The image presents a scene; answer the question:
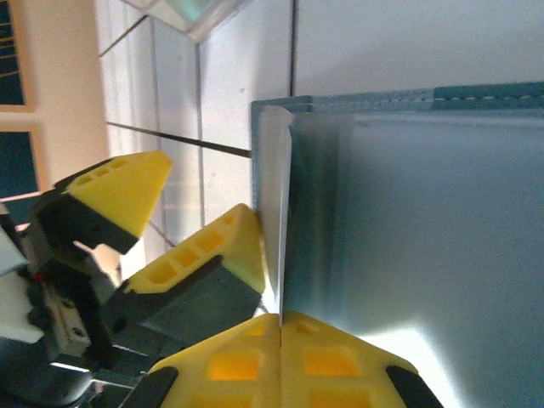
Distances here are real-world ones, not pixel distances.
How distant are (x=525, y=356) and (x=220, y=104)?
0.562 ft

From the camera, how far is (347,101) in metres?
0.111

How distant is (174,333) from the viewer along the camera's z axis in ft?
0.412

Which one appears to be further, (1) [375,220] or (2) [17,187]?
(2) [17,187]

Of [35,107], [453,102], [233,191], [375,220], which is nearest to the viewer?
[453,102]

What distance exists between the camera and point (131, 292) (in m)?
0.128

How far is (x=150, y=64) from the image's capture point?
296 millimetres

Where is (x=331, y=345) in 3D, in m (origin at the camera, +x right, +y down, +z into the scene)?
(0.013, 0.029, 0.071)

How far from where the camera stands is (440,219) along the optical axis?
0.088m

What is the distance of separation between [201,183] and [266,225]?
0.321ft

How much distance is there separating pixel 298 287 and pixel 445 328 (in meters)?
0.061

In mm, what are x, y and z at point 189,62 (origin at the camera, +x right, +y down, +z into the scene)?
(-55, -96, 221)

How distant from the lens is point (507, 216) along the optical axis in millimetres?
74

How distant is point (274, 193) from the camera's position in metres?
0.131

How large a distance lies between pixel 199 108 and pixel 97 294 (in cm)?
12.5

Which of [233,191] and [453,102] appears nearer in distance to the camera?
[453,102]

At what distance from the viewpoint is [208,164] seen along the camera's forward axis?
21.7 centimetres

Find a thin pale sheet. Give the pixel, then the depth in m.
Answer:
[275, 213], 0.129 m
